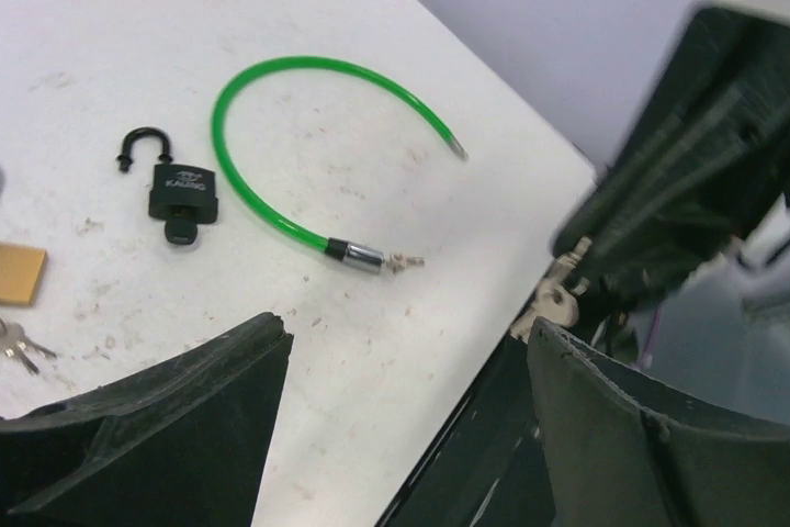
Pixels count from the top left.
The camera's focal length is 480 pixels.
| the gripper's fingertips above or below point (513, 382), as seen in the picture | above |
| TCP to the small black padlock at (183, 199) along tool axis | 0.228 m |
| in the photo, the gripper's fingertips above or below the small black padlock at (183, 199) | below |
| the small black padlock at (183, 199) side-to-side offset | left by 0.206 m |
